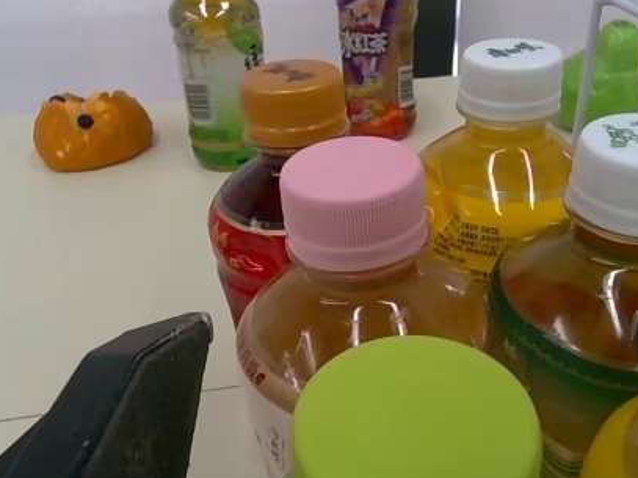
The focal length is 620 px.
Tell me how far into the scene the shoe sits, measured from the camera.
This photo doesn't show any shoe.
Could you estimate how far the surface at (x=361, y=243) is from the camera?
I'd estimate 0.124 m.
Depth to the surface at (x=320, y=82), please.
0.174 m, roughly.
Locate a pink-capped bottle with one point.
(x=356, y=210)
